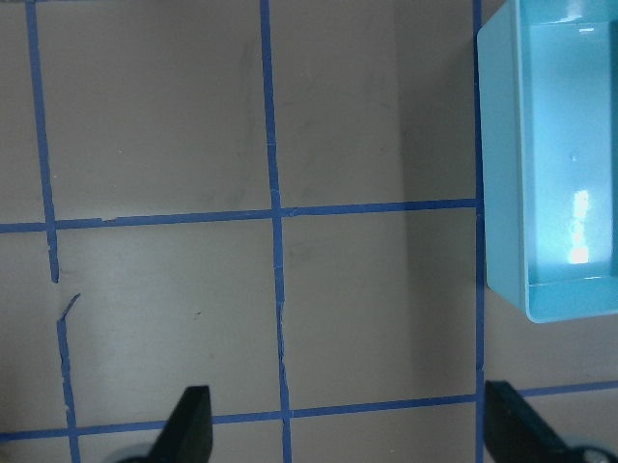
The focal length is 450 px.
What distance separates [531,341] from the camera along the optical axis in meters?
0.554

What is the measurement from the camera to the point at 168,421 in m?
0.123

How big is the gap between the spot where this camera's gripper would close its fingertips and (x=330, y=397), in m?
0.406

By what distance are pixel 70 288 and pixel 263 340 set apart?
8.78 inches

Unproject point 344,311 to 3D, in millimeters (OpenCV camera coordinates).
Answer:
(39, 94, 530)

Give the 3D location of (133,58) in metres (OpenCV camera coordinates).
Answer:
(-0.190, -0.186, 0.482)

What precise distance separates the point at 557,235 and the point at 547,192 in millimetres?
55

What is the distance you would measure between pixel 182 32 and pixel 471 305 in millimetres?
454

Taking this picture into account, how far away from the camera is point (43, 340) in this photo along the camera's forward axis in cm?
50.6

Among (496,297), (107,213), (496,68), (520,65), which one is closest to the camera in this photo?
(520,65)

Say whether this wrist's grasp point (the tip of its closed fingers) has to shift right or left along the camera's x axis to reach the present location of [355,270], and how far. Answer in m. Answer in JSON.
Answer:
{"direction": "right", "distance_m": 0.041}

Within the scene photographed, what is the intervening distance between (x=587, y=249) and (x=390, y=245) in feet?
0.803

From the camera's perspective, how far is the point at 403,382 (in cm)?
54.5

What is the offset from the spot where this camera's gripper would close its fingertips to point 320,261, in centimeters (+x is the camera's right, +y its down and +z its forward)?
(-0.1, -2.2, 36.1)

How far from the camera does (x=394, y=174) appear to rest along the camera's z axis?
51.8 cm

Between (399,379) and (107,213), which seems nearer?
(107,213)

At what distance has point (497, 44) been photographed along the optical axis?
0.458 m

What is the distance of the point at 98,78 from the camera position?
0.481 m

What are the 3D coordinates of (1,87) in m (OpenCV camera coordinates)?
(-0.329, -0.154, 0.474)

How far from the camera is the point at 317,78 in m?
0.499

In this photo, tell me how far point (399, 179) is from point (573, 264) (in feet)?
0.792

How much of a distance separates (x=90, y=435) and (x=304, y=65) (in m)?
0.492

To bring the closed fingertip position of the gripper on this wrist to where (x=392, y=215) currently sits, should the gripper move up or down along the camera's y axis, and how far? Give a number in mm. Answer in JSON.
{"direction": "up", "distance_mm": 76}

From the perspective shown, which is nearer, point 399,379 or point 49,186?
point 49,186

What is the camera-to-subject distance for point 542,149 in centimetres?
52.9

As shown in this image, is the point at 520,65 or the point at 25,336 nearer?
the point at 520,65

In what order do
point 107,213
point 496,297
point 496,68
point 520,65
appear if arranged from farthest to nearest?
point 496,297 > point 107,213 > point 496,68 > point 520,65
